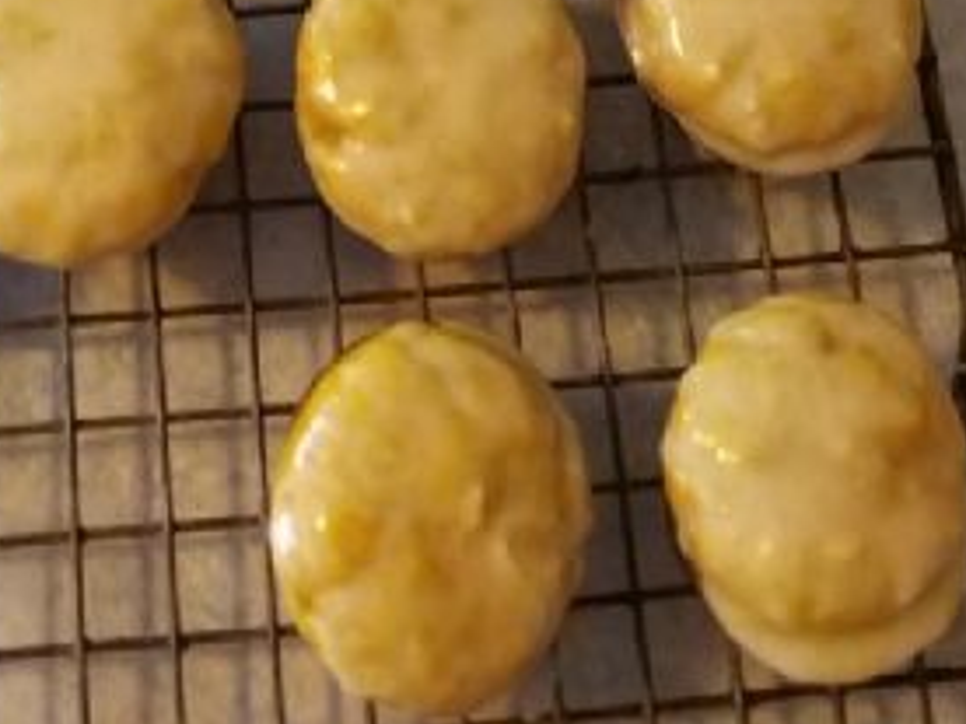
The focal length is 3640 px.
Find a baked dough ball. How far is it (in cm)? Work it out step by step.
Pixel: (428, 519)
Edges: (421, 711), (435, 323)
Size in the image = sqrt((435 - 421)^2 + (711 - 323)^2) = 388 px
Physical size ≈ 5.2 cm
Distance from the camera = focal length * physical size / size in the image = 3640 * 5.2 / 388 = 48.8 cm
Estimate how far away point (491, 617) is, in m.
0.485
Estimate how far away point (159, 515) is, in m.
0.520
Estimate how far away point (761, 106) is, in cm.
51.2
